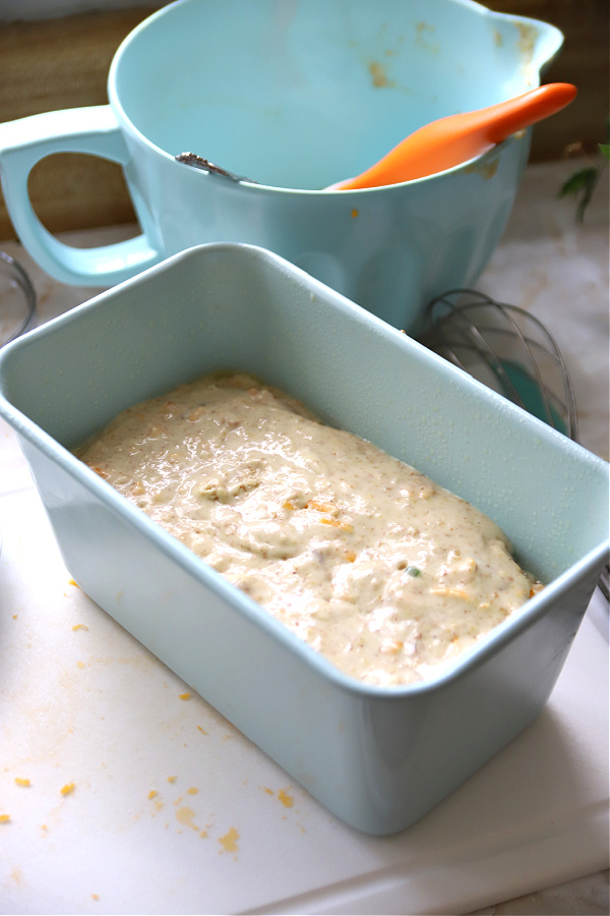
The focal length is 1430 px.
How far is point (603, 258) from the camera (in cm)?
91.8
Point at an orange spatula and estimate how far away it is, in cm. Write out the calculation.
Position in the image: (462, 137)
Edges: (331, 188), (575, 89)
Size in pixels = √((575 − 331)² + (188 − 89)²) = 263 px
Physical size ≈ 14.0 cm
Depth = focal length × physical size ÷ size in pixels = 1430 × 14.0 ÷ 263 = 76.1 cm
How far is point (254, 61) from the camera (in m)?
0.855
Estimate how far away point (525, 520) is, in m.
0.668
